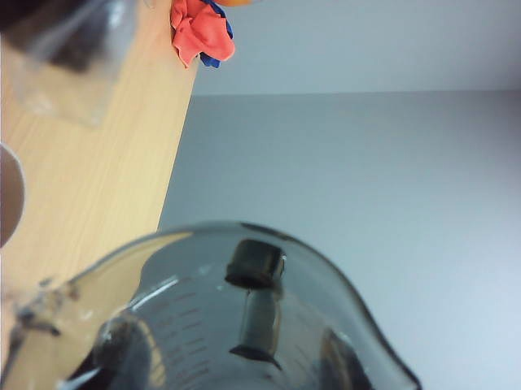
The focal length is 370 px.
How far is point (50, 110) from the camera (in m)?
0.41
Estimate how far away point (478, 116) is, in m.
2.05
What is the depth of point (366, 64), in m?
2.13
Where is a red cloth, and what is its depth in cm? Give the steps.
Pixel: (199, 29)
Opposite edges: (172, 34), (232, 34)
Apparent size = 232 − 172 = 60 px
Real size ≈ 14.0 cm
Depth = focal length × real size / apparent size = 370 × 14.0 / 60 = 86.3 cm
